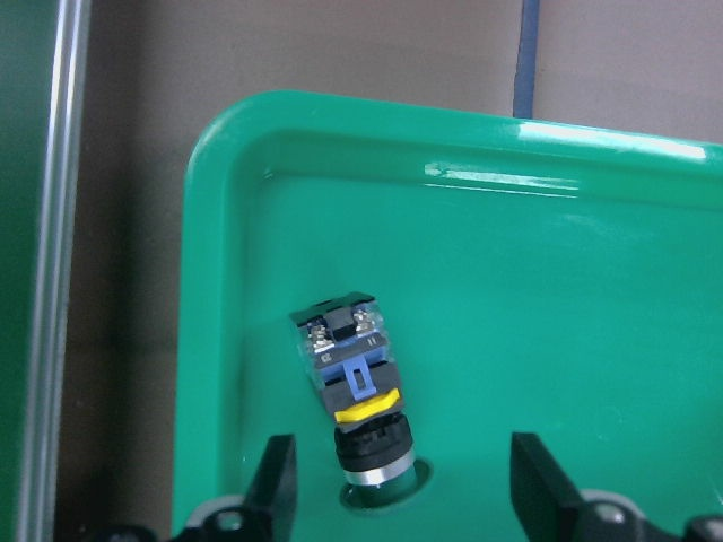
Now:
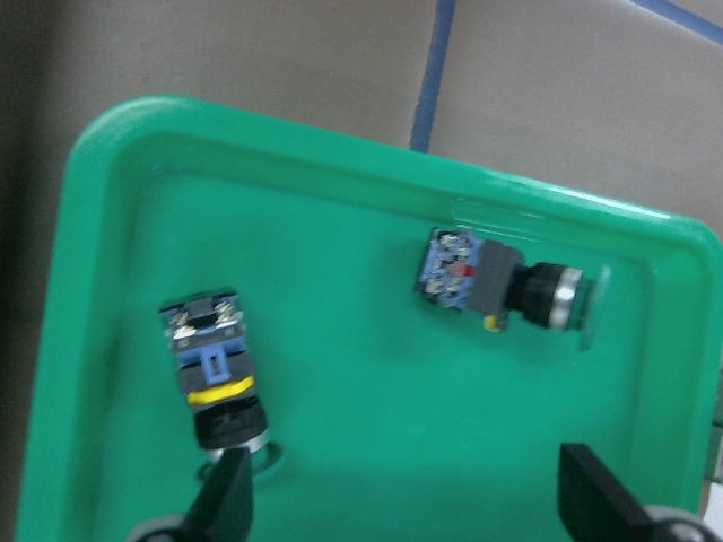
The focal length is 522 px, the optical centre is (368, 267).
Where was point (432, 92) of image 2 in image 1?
[530, 58]
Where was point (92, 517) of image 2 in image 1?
out of view
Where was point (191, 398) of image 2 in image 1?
[339, 417]
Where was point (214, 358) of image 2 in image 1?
[358, 371]
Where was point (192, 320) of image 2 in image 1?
[334, 331]
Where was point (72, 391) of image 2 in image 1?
[216, 419]
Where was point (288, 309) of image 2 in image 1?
[412, 308]
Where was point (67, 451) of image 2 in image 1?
[217, 484]
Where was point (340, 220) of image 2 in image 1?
[454, 207]
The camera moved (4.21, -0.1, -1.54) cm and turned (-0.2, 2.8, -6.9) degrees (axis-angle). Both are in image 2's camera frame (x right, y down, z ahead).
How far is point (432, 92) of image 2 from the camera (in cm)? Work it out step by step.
Same point in image 1: (530, 58)
Lens distortion: small
Corrected for the turn = (530, 58) rotated by (0.2, -2.8, 6.9) degrees = (526, 78)
Parallax in x = 526 - 432 = 94 px
Pixels from centre = 526 - 368 = 158 px
Depth = (focal length * move right - pixels from centre * move ahead) / parallax = (522 * 4.21 - 158 * (-1.54)) / 94 = (2197.62 - (-243.32)) / 94 = 2440.94 / 94 = 26.0 cm
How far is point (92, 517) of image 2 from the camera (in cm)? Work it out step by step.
Same point in image 1: out of view, so can't triangulate
Depth ≈ 21.5 cm
